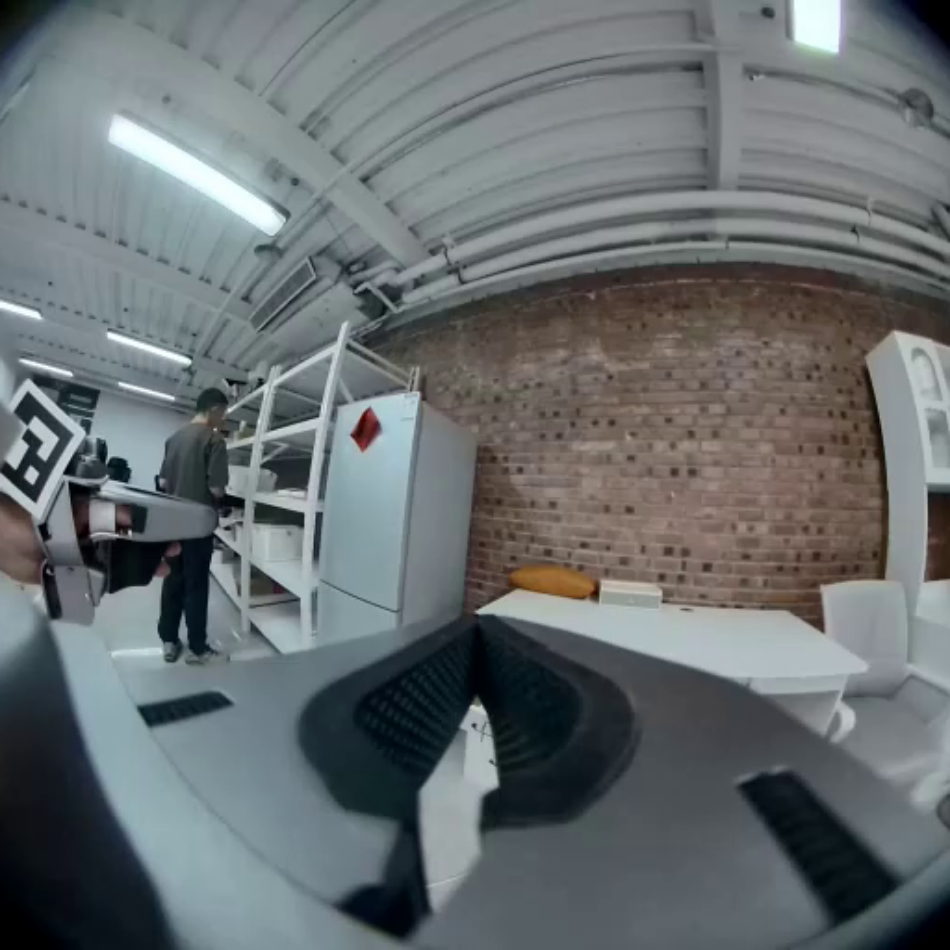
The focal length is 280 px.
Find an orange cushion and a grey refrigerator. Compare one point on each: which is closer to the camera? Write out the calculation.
Orange cushion: pixel (546, 579), depth ~ 117.8 cm
Grey refrigerator: pixel (397, 487), depth ~ 104.6 cm
Compare the depths: 104.6 < 117.8
Closer to the camera: grey refrigerator
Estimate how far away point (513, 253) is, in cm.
141.0
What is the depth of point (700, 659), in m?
0.580
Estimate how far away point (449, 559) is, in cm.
134.5
